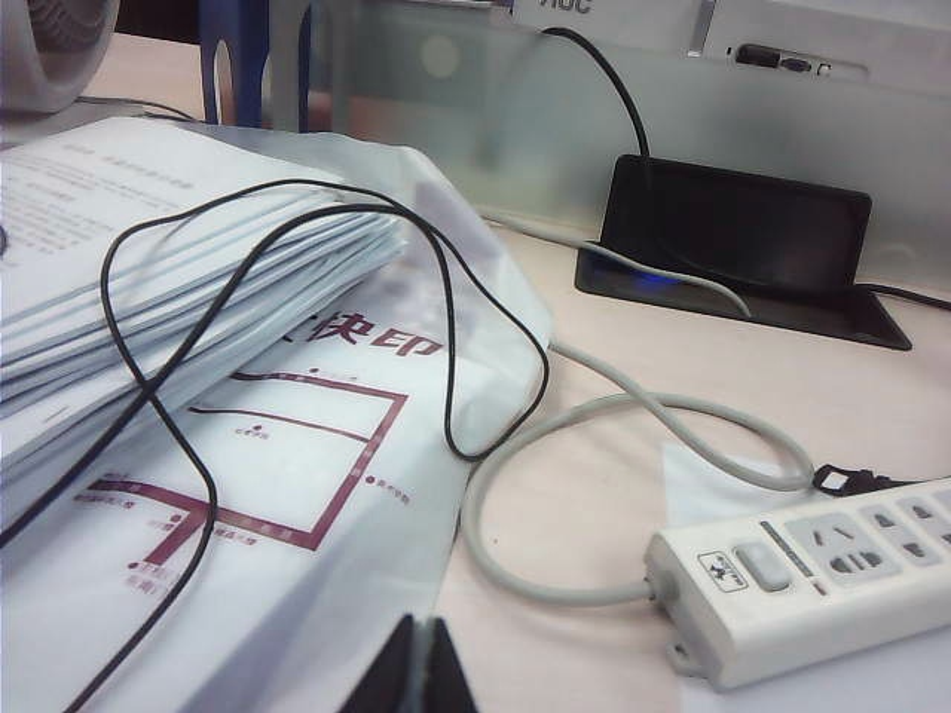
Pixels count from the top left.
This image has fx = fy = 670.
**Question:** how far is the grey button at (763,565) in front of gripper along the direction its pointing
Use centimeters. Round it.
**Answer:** ~13 cm

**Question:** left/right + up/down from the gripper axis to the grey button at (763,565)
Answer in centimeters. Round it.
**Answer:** right by 12 cm, down by 12 cm

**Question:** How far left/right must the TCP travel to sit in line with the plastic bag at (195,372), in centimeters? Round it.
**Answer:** left by 12 cm

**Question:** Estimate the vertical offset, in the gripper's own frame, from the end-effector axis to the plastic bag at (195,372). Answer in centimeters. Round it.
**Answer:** down by 7 cm

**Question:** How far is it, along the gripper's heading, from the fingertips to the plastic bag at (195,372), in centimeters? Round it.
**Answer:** ~20 cm

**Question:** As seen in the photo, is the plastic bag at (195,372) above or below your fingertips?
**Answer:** above

